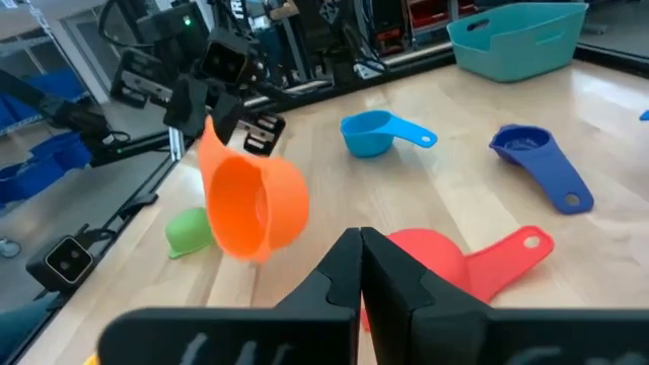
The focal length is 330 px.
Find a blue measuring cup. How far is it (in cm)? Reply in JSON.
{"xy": [370, 128], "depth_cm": 44.6}
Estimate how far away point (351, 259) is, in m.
0.08
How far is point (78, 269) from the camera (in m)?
0.37
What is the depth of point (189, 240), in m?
0.36
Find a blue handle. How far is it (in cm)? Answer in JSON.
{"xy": [400, 128], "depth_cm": 39.7}
